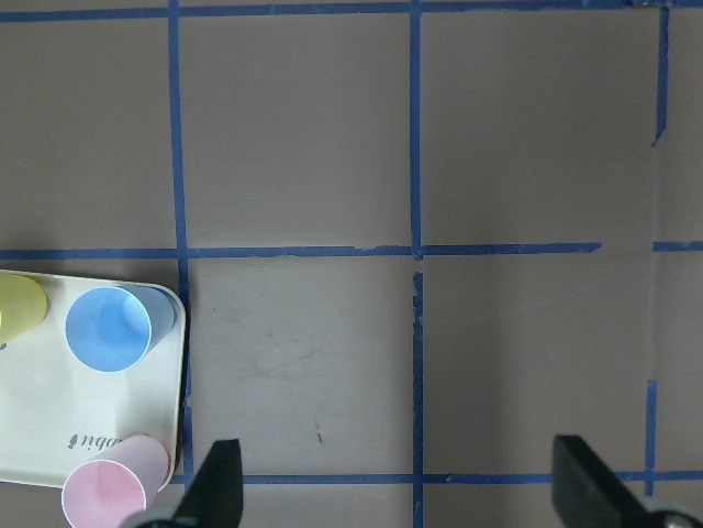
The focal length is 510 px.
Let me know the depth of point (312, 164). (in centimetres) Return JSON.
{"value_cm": 51.2}

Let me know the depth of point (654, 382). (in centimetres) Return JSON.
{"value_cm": 52.5}

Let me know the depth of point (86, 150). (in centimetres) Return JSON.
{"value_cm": 51.4}

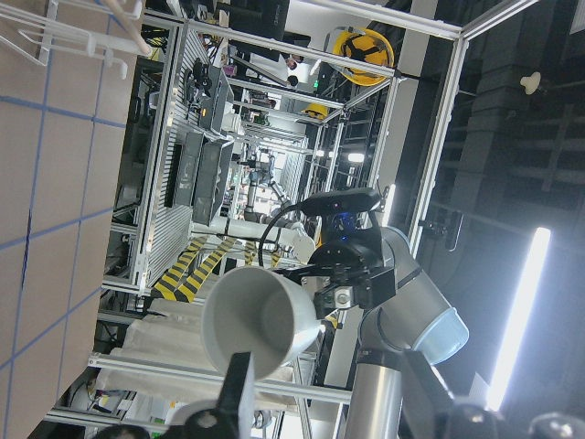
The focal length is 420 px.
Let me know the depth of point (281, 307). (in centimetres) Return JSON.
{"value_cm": 40.7}

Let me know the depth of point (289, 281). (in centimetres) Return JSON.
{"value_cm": 36.4}

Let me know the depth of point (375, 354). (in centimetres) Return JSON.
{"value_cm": 62.7}

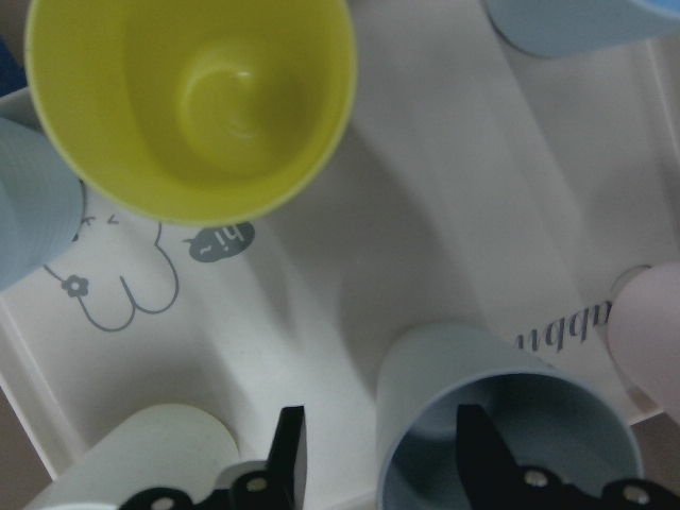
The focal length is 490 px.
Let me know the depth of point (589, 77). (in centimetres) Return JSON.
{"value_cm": 20.0}

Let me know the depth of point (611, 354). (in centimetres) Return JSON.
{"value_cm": 21.8}

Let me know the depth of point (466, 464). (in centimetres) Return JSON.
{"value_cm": 14.3}

